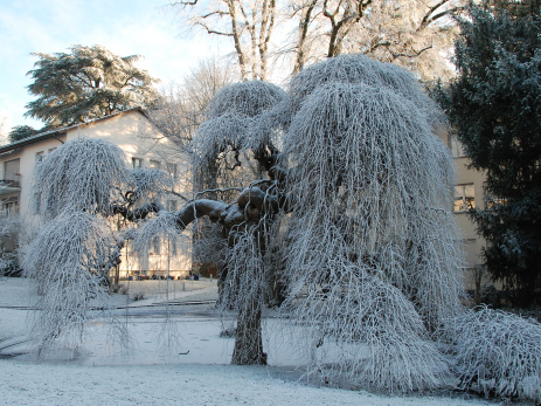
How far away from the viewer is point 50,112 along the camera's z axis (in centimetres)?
2799

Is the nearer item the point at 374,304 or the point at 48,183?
the point at 374,304

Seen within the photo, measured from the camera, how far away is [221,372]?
7.07 metres

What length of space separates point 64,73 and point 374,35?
19.3m

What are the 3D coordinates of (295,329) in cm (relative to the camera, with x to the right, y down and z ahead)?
(33, 173, 646)

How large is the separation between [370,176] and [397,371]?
2.40m

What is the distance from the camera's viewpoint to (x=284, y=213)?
7.94m

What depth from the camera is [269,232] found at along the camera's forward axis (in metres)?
7.66

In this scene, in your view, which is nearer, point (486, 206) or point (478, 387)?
point (478, 387)

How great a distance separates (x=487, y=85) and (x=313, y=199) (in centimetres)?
663

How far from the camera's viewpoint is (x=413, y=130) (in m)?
6.34

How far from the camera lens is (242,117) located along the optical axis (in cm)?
849

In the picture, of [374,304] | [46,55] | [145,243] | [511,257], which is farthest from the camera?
[46,55]

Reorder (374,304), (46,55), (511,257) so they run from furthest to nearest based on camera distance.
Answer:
1. (46,55)
2. (511,257)
3. (374,304)

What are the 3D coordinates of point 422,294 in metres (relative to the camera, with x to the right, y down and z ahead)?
(2.05, 1.23, 6.51)

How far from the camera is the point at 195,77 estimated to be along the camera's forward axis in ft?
67.5

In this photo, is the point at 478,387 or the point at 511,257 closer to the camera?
the point at 478,387

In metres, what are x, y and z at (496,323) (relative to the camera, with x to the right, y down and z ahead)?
(2.80, 1.50, 6.04)

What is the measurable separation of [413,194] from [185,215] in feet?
13.1

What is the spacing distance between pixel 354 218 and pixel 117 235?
4.12 m

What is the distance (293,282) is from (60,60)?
86.7 feet

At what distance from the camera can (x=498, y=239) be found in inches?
464

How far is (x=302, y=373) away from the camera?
6.77 metres
